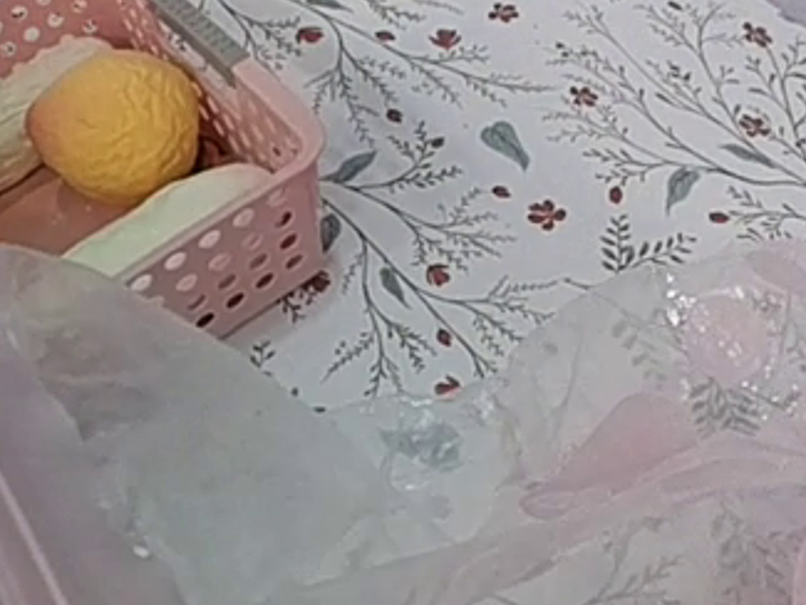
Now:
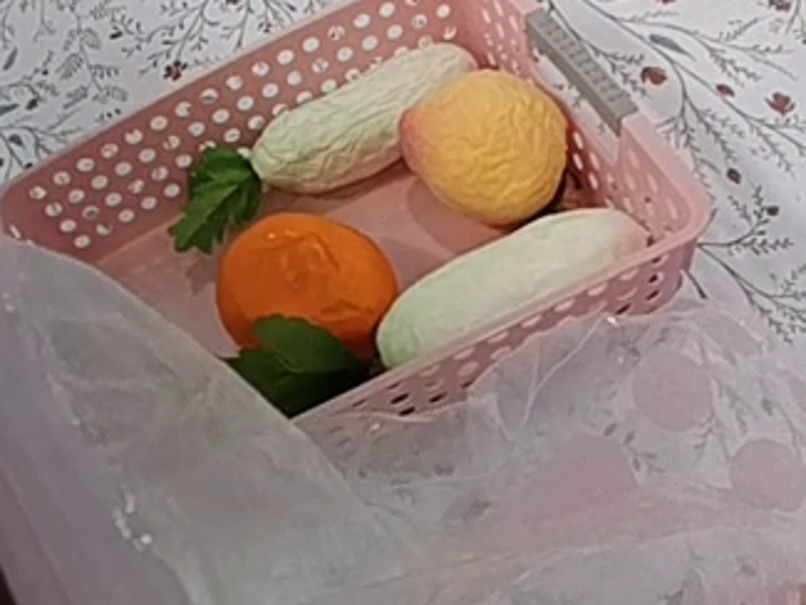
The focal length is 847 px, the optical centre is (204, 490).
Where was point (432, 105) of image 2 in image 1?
[51, 94]
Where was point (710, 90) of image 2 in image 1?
[369, 38]
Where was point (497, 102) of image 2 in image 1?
[111, 78]
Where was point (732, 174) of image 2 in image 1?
[393, 115]
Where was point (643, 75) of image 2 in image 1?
[298, 36]
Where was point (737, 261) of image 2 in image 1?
[400, 198]
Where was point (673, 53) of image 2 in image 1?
[330, 10]
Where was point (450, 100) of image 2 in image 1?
[67, 86]
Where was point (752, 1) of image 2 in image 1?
out of view
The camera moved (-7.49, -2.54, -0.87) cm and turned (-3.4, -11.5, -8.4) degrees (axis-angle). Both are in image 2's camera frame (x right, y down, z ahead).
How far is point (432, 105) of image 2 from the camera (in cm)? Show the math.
Same point in image 1: (51, 94)
Lens distortion: too large to triangulate
Depth ≈ 34.7 cm
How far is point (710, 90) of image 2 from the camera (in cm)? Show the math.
Same point in image 1: (369, 38)
Lens distortion: too large to triangulate
Depth ≈ 36.7 cm
